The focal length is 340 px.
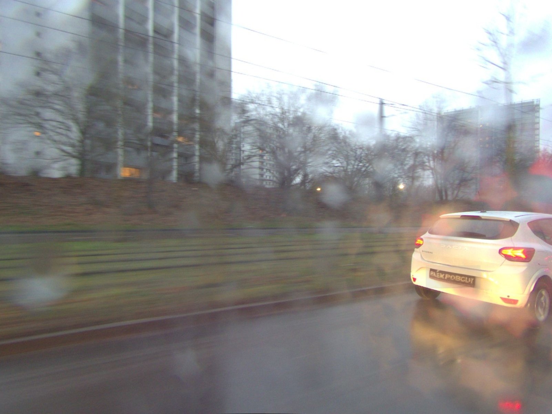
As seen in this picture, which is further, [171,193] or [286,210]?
[286,210]

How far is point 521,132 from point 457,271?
31.7 m

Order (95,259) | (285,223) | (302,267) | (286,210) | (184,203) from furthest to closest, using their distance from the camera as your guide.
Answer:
(286,210) → (285,223) → (184,203) → (95,259) → (302,267)

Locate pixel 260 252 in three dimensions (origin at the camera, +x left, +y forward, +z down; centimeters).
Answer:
(47, 1013, 131)

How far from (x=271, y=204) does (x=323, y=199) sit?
7.18m

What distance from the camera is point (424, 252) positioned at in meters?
4.68

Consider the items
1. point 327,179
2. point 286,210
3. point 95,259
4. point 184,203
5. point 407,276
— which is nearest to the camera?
point 407,276

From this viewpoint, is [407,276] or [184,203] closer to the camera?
[407,276]

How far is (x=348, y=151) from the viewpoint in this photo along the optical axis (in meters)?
31.9

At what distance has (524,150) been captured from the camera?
29415mm

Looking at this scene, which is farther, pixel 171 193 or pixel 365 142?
pixel 365 142

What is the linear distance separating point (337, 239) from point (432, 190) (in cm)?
1305

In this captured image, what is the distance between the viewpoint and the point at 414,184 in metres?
51.4

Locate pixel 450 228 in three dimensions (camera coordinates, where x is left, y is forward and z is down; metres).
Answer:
(-2.26, 4.51, 0.27)

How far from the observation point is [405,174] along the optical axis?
3868 centimetres

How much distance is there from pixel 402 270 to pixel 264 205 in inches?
1025

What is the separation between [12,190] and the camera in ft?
70.5

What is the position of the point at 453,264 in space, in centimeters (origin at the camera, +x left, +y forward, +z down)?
(-225, 442, 70)

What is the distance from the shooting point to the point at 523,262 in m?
4.39

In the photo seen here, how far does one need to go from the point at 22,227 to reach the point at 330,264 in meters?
18.1

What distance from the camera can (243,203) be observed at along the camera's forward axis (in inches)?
1174

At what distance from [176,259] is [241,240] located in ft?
18.7

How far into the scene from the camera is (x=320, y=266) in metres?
7.61
